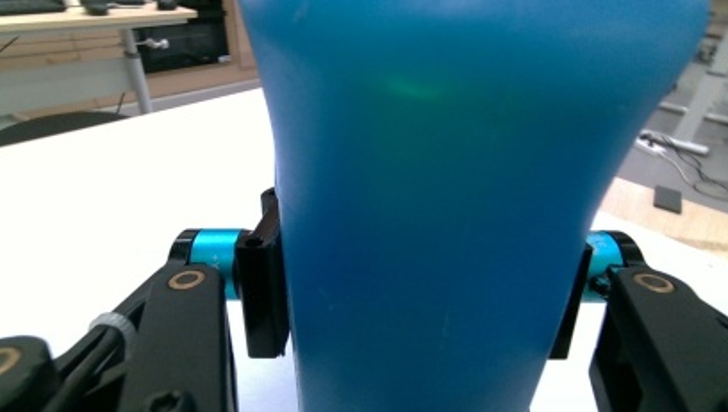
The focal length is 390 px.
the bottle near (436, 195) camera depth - 5 centimetres
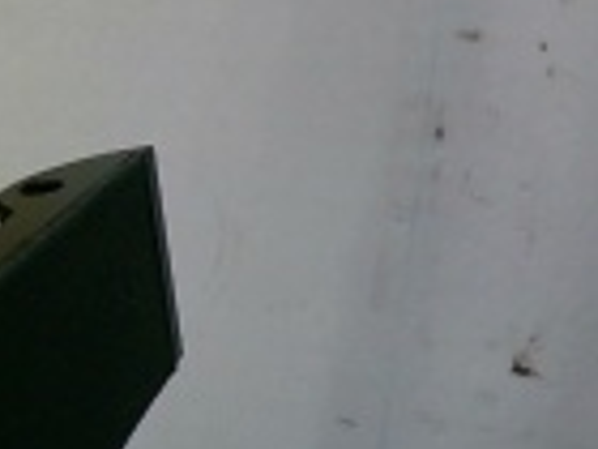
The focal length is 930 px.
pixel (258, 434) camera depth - 31 centimetres
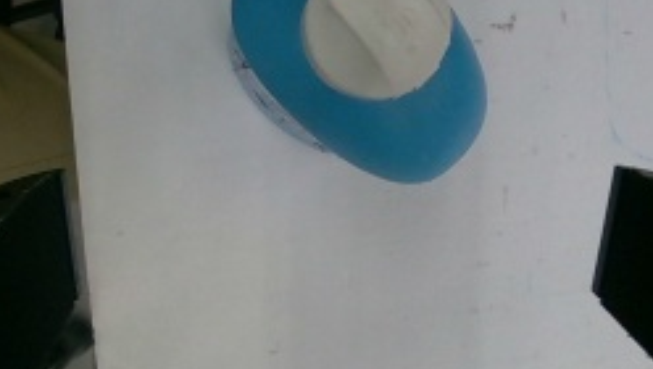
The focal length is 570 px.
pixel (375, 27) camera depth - 12 centimetres
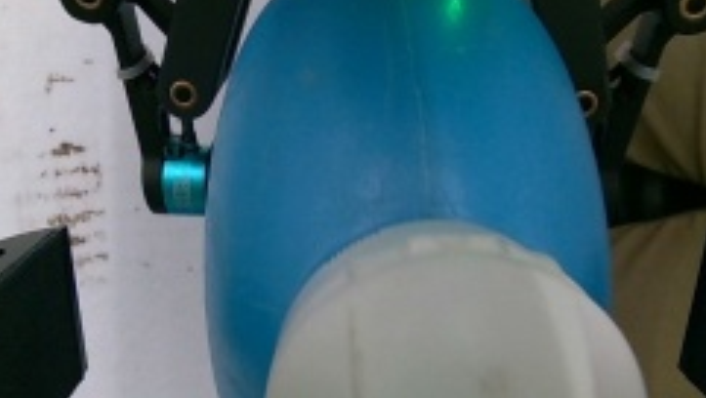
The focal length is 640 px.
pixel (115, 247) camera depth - 31 centimetres
